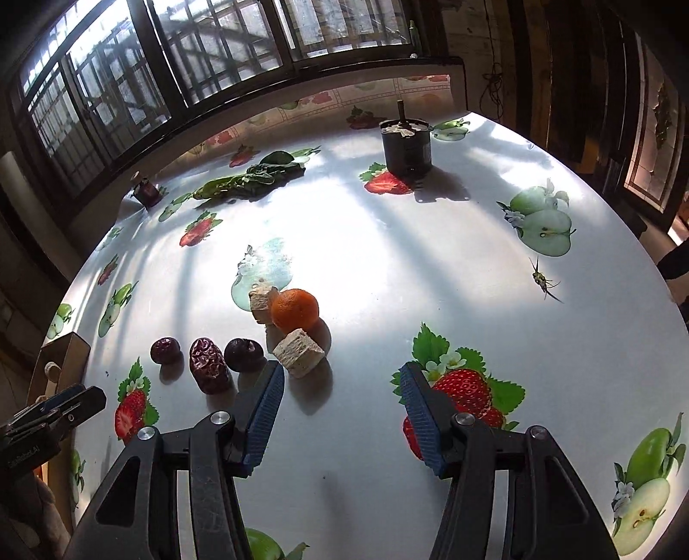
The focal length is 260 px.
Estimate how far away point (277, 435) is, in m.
0.141
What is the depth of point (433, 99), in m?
0.402
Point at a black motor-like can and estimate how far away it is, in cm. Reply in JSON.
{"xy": [406, 146], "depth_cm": 25.0}
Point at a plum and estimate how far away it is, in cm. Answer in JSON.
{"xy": [243, 353], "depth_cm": 16.1}
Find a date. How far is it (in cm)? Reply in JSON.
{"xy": [210, 365], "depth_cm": 15.7}
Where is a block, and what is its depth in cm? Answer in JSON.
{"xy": [299, 353], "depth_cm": 14.9}
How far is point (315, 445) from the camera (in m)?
0.133
